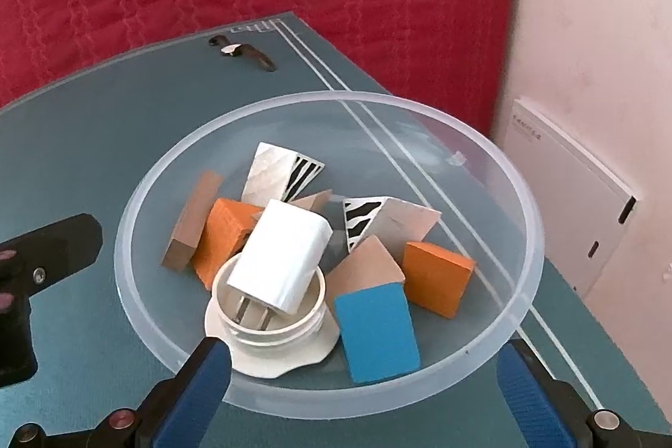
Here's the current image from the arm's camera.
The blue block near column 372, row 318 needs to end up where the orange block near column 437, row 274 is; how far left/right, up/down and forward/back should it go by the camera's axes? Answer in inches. Right by 1.1 in, then up by 0.7 in, then forward by 0.3 in.
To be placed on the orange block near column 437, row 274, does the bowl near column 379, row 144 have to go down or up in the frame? Down.
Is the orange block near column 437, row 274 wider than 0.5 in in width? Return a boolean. True
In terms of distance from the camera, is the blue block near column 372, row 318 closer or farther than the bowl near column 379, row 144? Closer.
